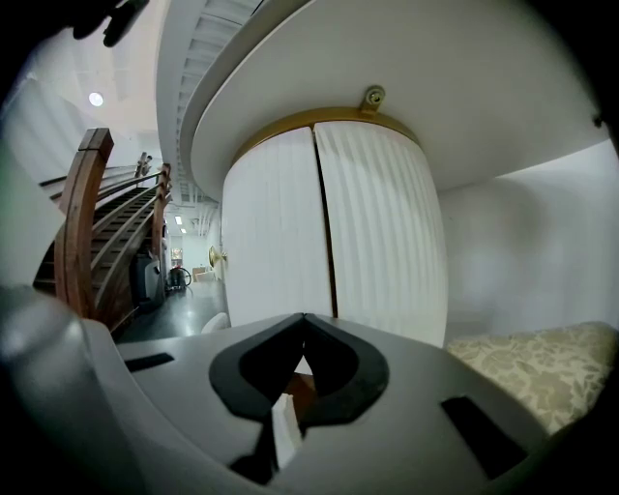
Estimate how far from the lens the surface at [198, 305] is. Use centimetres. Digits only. 162.4
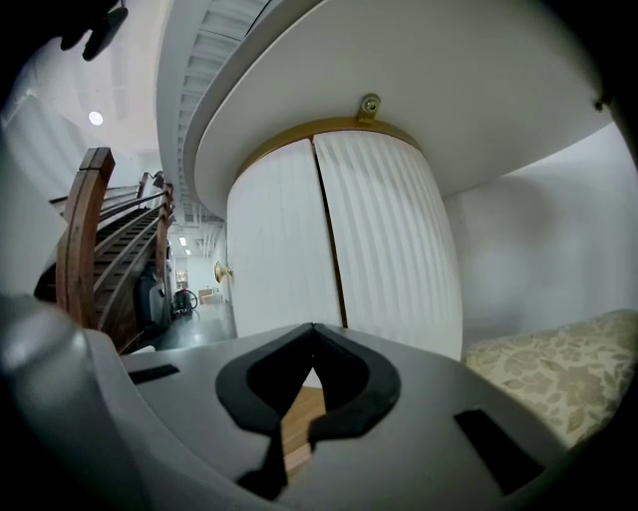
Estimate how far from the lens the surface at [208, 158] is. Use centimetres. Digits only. 14.8
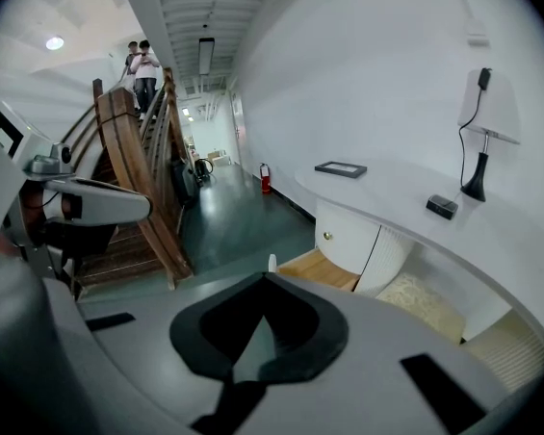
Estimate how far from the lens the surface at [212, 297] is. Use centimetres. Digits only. 7.1
